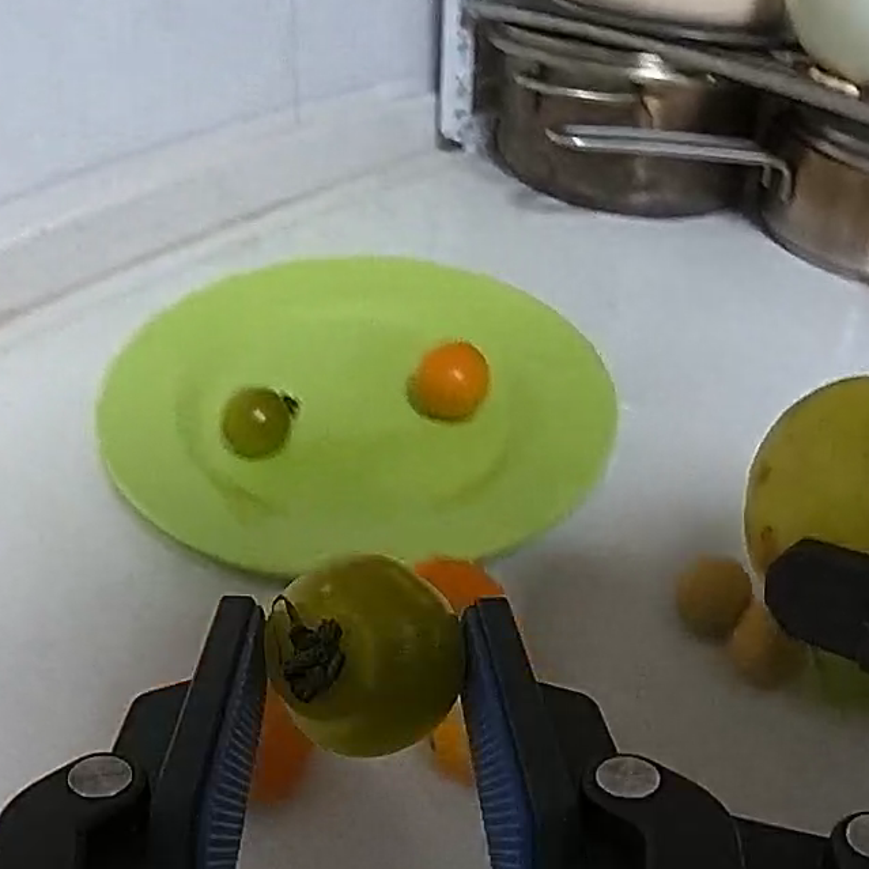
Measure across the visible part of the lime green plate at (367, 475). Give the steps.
Actual size ~ 21.7 cm
Edges: (98, 438), (612, 387)
Size in pixels = sqrt((612 - 98)**2 + (438 - 387)**2) = 517 px
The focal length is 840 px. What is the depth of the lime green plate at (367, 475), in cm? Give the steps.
Distance = focal length * actual size / size in pixels = 840 * 21.7 / 517 = 35.3 cm
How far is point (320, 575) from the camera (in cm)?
11.6
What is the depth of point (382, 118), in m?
0.576
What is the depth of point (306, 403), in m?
0.367
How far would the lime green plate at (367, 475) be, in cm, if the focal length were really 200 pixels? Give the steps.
Distance = focal length * actual size / size in pixels = 200 * 21.7 / 517 = 8.4 cm
